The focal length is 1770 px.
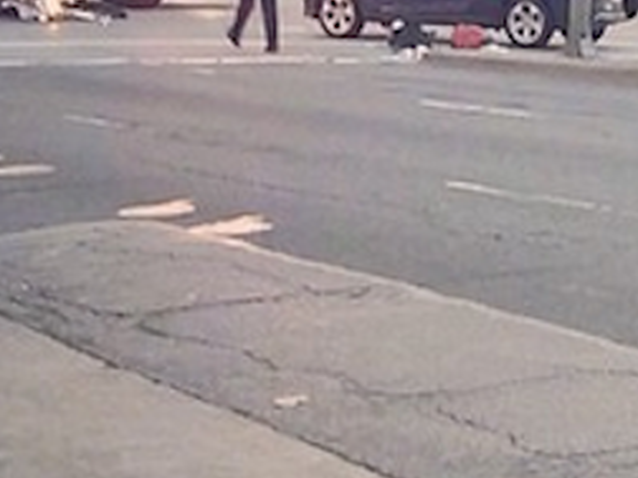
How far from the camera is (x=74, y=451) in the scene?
220 inches

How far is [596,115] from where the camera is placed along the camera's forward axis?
47.9 ft

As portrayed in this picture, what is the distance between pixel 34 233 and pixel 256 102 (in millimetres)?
6481

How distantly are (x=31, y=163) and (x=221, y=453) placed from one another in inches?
265

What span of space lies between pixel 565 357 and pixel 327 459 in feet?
4.51

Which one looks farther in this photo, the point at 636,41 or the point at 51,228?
the point at 636,41

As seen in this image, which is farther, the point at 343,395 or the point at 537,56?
the point at 537,56

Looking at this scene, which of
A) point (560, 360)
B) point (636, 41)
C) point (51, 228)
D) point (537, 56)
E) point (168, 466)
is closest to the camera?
point (168, 466)

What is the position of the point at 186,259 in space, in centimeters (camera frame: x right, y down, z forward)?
(-61, 9, 840)

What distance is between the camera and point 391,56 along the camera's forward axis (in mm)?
20845

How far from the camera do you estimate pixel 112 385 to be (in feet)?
20.8

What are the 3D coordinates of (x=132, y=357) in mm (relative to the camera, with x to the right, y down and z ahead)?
(-690, 444, 6806)

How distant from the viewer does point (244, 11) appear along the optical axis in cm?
2109

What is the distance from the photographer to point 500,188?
10702mm

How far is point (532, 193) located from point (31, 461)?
549 cm

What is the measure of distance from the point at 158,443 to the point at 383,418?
76 cm

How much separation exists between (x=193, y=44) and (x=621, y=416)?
16.8 metres

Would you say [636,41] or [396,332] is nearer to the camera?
[396,332]

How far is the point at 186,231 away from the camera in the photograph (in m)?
9.19

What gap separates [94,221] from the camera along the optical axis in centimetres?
974

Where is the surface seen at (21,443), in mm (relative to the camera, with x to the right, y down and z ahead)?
(-915, 635, 5696)

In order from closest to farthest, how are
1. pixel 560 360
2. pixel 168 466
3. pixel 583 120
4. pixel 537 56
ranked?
1. pixel 168 466
2. pixel 560 360
3. pixel 583 120
4. pixel 537 56

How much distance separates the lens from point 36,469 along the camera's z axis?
5.44 metres
